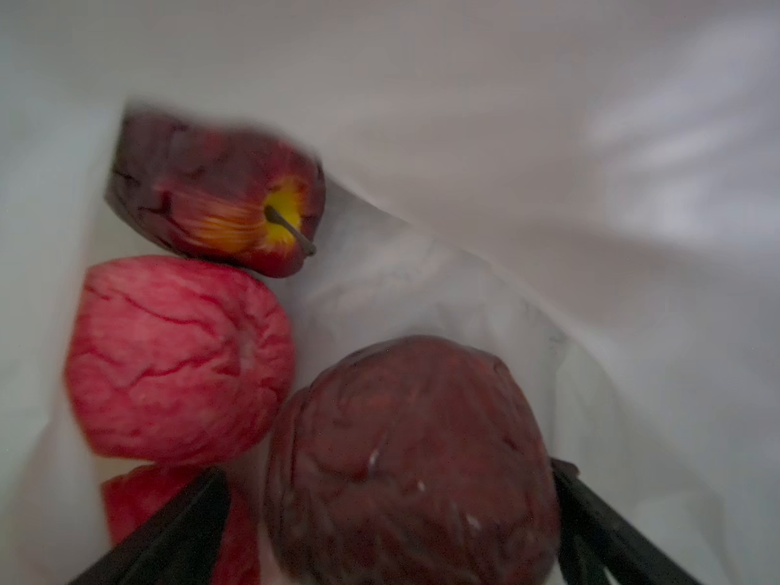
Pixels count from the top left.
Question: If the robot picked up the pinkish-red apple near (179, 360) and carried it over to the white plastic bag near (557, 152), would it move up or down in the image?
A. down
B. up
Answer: B

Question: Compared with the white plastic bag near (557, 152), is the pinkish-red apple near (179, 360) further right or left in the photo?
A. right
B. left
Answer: B

